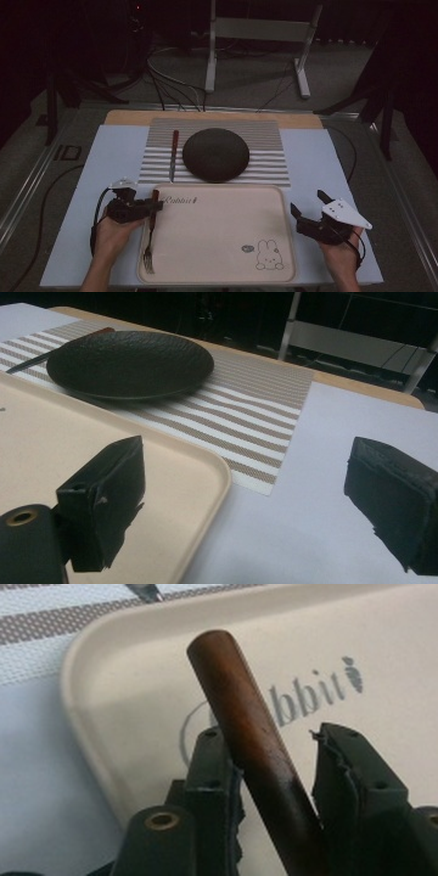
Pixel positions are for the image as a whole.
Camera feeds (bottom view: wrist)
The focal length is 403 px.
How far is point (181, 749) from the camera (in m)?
0.132
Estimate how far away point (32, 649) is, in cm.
13.1
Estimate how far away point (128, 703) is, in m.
0.132
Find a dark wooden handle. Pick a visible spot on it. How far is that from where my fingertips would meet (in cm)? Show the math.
Where the fingertips would meet: at (274, 772), depth ≈ 11.4 cm
Dark wooden handle: at (254, 725), depth ≈ 8.6 cm
Ahead = object depth − fingertip depth = 8.6 − 11.4 = -2.8 cm
Right of the fingertips ≈ -0.7 cm
Down from the fingertips ≈ -1.2 cm
Straight-line distance = √(ahead² + right² + down²) = √((-2.8)² + (-0.7)² + (-1.2)²) = 3.1 cm
